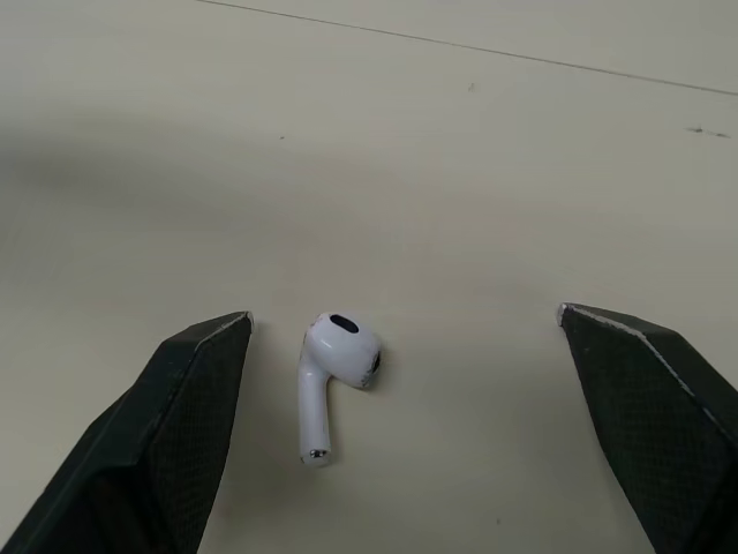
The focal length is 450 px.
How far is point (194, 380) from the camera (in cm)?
6.9
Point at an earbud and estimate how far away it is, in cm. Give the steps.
Position in the image: (339, 349)
Opposite edges: (300, 434), (355, 322)
Apparent span = √((355 - 300)² + (434 - 322)²) = 125 px
Real span ≈ 2.5 cm
Depth = focal length × real span / apparent span = 450 × 2.5 / 125 = 9.0 cm
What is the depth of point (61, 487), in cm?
5.6
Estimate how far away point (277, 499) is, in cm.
8.6
